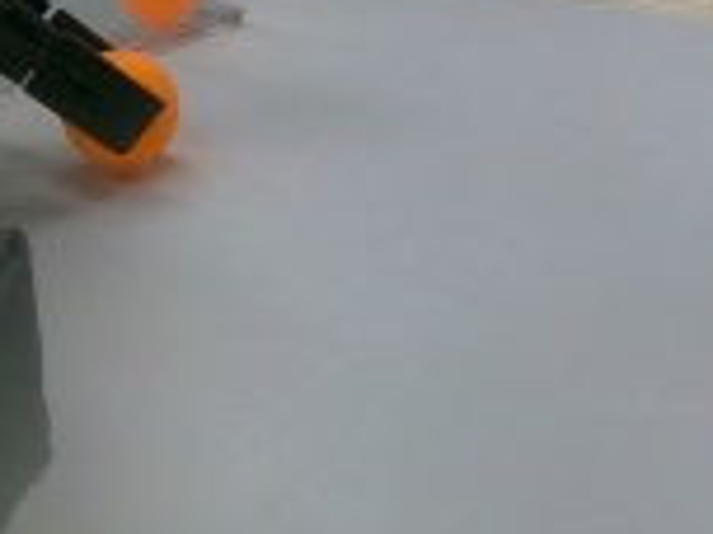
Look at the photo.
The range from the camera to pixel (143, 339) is 10.8 in.
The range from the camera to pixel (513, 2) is 19.8 in.
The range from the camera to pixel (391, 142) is 14.6 in.
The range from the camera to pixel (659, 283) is 10.8 in.
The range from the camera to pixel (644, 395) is 9.3 in.
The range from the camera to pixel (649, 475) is 8.4 in.
